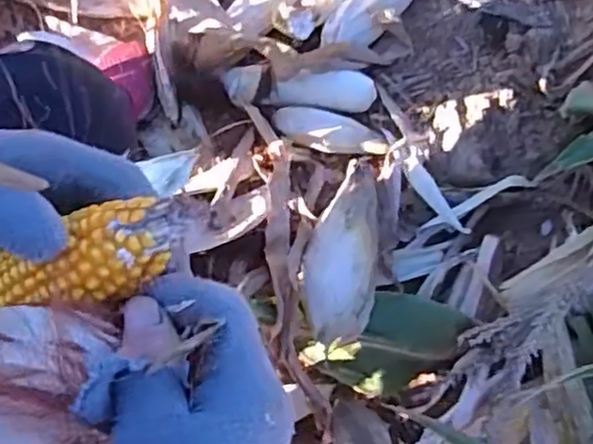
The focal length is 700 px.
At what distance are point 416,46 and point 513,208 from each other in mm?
241

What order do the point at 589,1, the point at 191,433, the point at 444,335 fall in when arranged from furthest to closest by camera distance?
the point at 589,1 → the point at 444,335 → the point at 191,433

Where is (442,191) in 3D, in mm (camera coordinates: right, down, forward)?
(174, -38, 885)

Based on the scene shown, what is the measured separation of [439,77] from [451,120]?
0.06m

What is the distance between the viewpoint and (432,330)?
2.649 feet

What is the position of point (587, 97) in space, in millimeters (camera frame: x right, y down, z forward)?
(350, -152, 912)

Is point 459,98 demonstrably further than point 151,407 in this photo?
Yes

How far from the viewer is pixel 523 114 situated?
93.5cm

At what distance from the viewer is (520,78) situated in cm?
93.9

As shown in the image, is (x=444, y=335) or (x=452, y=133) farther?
(x=452, y=133)

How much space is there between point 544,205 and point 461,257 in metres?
0.15

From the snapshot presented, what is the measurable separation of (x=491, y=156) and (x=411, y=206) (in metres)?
0.12

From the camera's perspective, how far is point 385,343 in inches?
32.52

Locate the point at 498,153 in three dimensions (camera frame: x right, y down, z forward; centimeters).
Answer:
(24.5, -8.4, 90.6)

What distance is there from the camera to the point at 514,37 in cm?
96.3

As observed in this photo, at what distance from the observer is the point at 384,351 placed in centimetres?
83.1

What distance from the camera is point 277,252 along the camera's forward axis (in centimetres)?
80.5

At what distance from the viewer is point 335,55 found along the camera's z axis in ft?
2.82

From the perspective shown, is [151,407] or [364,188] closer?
[151,407]

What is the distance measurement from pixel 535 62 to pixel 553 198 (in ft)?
0.58

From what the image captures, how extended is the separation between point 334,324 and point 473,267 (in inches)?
8.32

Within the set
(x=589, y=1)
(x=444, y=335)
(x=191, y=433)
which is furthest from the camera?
(x=589, y=1)

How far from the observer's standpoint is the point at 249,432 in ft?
0.80
